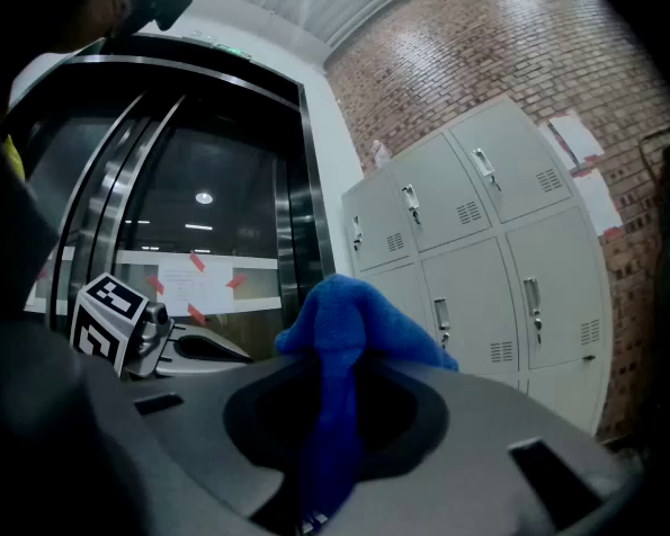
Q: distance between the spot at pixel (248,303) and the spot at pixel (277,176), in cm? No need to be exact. 79 cm or so.
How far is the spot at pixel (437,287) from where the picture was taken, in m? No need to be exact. Looks like 0.53 m.
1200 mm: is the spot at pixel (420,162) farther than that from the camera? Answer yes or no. No
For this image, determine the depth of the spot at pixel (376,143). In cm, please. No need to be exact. 74 cm, roughly.
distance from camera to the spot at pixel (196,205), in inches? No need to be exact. It's 25 in away.
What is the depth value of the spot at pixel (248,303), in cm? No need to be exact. Roughly 69 cm.
